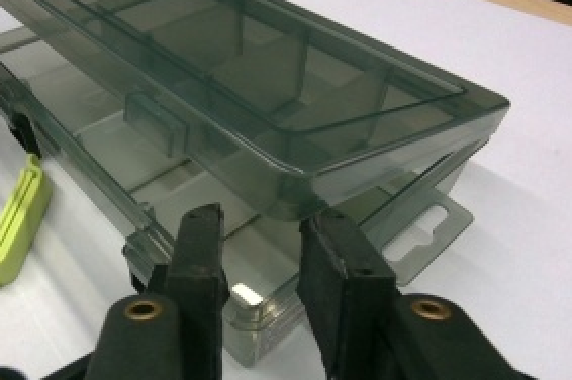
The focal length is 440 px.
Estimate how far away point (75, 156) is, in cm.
16.6
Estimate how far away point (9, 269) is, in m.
0.166
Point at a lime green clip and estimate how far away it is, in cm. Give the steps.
Position in the image: (13, 233)
Endpoints: (3, 215), (34, 229)
Span in the image = sqrt((34 - 3)^2 + (229 - 215)^2) = 34 px
Real span: about 1.3 cm
Depth = focal length * real span / span in the image = 440 * 1.3 / 34 = 16.8 cm
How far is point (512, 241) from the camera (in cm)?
17.9
